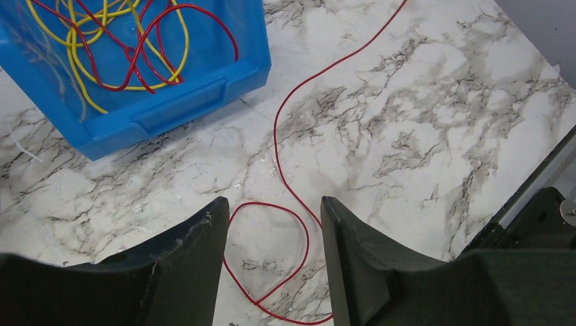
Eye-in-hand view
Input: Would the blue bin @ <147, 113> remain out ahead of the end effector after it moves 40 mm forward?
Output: Yes.
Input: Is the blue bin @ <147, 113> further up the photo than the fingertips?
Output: Yes.
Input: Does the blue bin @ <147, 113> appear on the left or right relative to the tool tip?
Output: Left.
